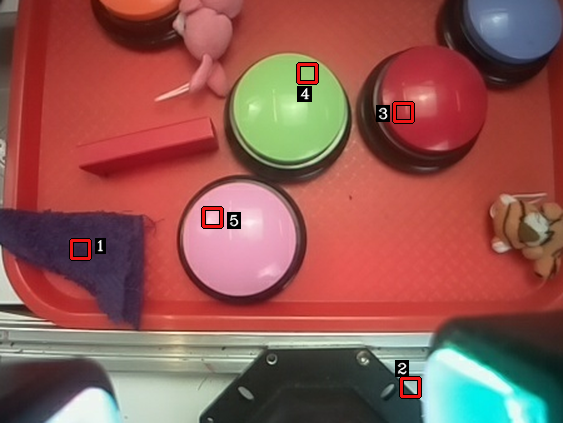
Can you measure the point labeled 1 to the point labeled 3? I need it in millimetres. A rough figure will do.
227 mm

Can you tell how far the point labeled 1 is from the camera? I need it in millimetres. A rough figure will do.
263 mm

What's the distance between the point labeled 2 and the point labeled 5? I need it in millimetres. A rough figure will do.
172 mm

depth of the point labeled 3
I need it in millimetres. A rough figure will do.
268 mm

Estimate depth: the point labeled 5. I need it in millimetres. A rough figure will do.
253 mm

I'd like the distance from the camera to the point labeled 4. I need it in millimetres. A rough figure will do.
263 mm

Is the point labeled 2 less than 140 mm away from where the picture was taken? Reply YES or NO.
NO

